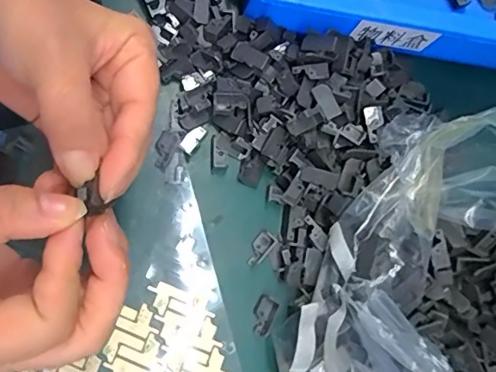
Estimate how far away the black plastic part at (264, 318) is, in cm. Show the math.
Endpoints: (270, 296), (255, 333)
Actual size ≈ 2.3 cm
Size in the image = sqrt((270 - 255)^2 + (333 - 296)^2) = 40 px
Focal length ≈ 500 px
Depth = focal length * actual size / size in the image = 500 * 2.3 / 40 = 28.8 cm
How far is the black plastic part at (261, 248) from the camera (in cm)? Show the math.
Endpoints: (248, 263), (277, 238)
Actual size ≈ 2.4 cm
Size in the image = sqrt((277 - 248)^2 + (263 - 238)^2) = 38 px
Depth = focal length * actual size / size in the image = 500 * 2.4 / 38 = 31.6 cm
